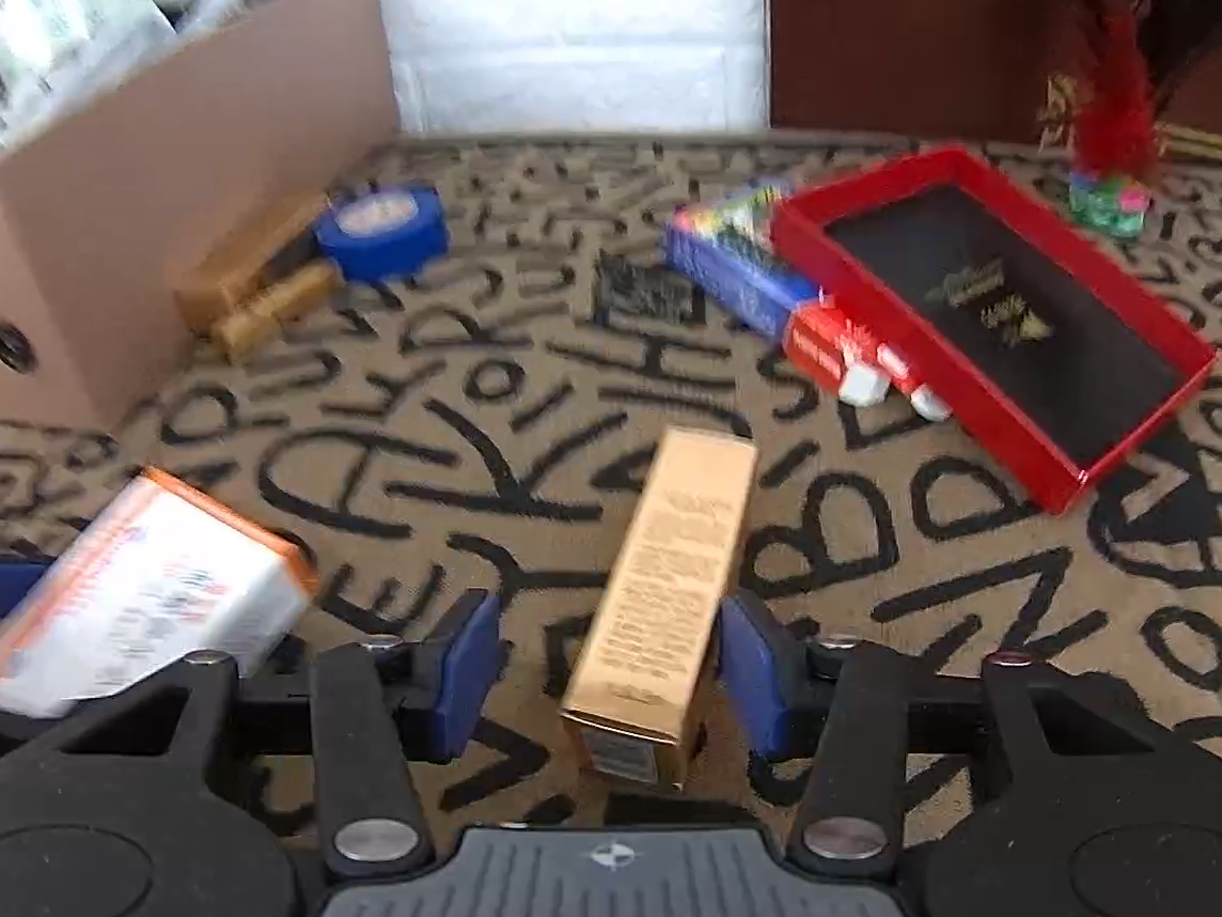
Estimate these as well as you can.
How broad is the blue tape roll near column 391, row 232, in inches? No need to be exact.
~2 inches
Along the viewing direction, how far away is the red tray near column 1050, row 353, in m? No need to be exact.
~0.23 metres
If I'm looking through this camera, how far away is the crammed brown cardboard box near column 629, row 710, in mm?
~144 millimetres
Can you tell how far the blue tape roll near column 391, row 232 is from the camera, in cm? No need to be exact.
~32 centimetres
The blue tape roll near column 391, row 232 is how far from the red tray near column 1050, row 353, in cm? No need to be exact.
~25 centimetres
